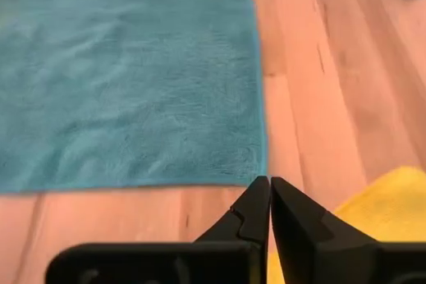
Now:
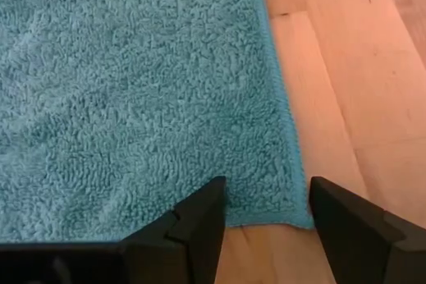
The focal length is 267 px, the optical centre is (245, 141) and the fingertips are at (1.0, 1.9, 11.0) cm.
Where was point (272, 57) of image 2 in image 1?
[260, 98]
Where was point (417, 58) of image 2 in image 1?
[345, 110]
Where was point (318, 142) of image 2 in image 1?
[279, 147]
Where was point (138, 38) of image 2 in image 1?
[184, 76]
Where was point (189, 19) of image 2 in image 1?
[215, 70]
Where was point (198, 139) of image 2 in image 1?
[211, 136]
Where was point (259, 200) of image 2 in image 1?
[241, 172]
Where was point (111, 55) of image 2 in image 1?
[167, 84]
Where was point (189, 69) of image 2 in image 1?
[212, 98]
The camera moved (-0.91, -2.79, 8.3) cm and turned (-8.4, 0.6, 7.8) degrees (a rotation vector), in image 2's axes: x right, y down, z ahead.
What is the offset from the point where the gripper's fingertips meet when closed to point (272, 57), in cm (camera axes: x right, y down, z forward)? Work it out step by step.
In image 1: (260, 98)
Lens distortion: small
Corrected for the turn = (260, 98) rotated by (8.4, -0.6, -7.8) degrees = (249, 55)
Disparity in x = 249 − 272 = -23 px
Pixels from centre = 249 − 245 = 4 px
Depth = (focal length × move right − pixels from centre × move ahead) / disparity = (267 × (-0.91) − 4 × 8.3) / (-23) = (-242.97 − 33.2) / (-23) = -276.17 / (-23) = 12.0 cm
Right of the camera = (x − centre x) × depth / focal length = (272 − 245) × 12.0 / 267 = 1.2 cm
Down from the camera = (y − centre y) × depth / focal length = (57 − 141) × 12.0 / 267 = -3.8 cm
From the fingertips = (right, down, depth) − fingertips = (1.2, -3.8, 12.0) − (1.0, 1.9, 11.0) = (0.2, -5.7, 1.0) cm
If I closed now, would that point be between the fingertips? no
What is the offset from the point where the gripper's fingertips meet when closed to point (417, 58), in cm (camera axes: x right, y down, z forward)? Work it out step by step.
In image 1: (345, 110)
Lens distortion: small
Corrected for the turn = (345, 110) rotated by (8.4, -0.6, -7.8) degrees = (337, 56)
Disparity in x = 337 − 417 = -80 px
Pixels from centre = 337 − 245 = 92 px
Depth = (focal length × move right − pixels from centre × move ahead) / disparity = (267 × (-0.91) − 92 × 8.3) / (-80) = (-242.97 − 763.6) / (-80) = -1006.57 / (-80) = 12.6 cm
Right of the camera = (x − centre x) × depth / focal length = (417 − 245) × 12.6 / 267 = 8.1 cm
Down from the camera = (y − centre y) × depth / focal length = (58 − 141) × 12.6 / 267 = -3.9 cm
From the fingertips = (right, down, depth) − fingertips = (8.1, -3.9, 12.6) − (1.0, 1.9, 11.0) = (7.1, -5.8, 1.6) cm
If I closed now, would that point be between the fingertips? no
